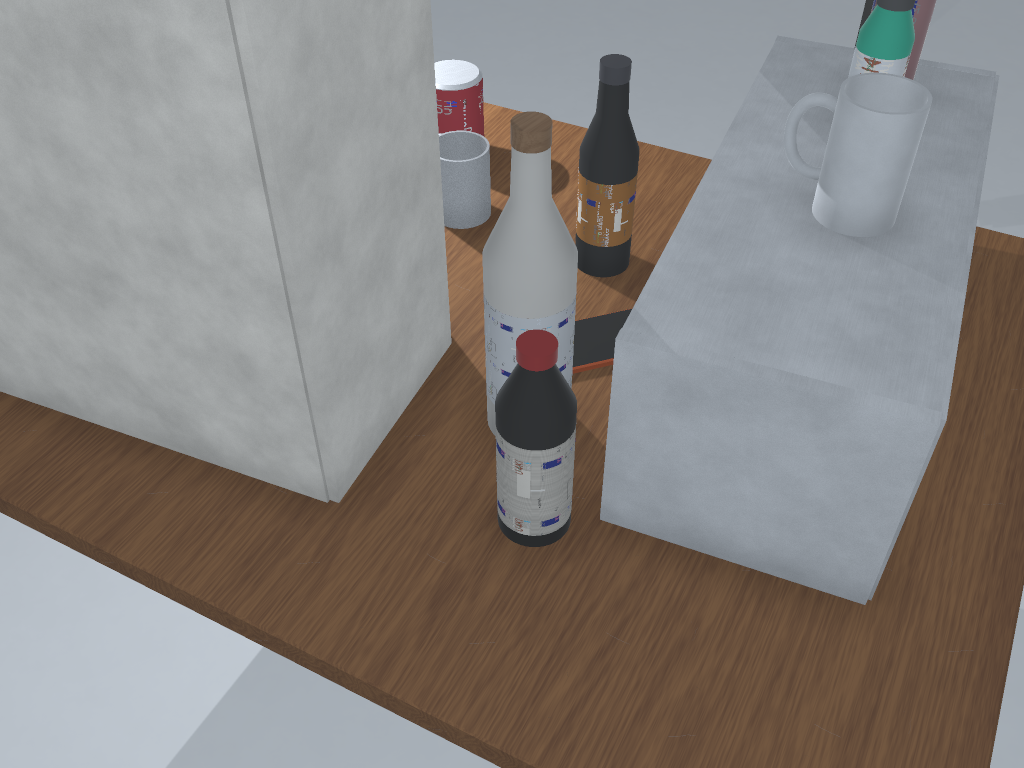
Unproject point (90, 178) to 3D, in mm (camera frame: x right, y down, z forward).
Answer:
(-294, -143, 695)

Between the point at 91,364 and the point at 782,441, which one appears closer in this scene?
the point at 782,441

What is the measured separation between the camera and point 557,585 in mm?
785

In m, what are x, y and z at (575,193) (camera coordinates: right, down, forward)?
(0.076, -0.228, 1.194)

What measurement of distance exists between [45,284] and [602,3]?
3403mm

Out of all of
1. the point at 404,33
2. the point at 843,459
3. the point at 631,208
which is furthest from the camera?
the point at 631,208

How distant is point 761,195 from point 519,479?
31.3cm

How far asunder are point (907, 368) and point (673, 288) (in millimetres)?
172

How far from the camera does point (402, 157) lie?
0.786 m

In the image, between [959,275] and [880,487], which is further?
[959,275]

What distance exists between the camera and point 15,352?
89.1cm

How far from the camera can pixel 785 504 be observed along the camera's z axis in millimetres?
734

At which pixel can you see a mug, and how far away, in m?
(465, 178), 1.097 m

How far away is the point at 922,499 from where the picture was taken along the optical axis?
0.846 metres

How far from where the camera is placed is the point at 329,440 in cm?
79.8

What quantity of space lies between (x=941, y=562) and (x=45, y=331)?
2.511 feet

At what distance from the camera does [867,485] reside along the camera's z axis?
0.690 metres

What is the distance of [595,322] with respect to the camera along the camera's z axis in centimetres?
100.6
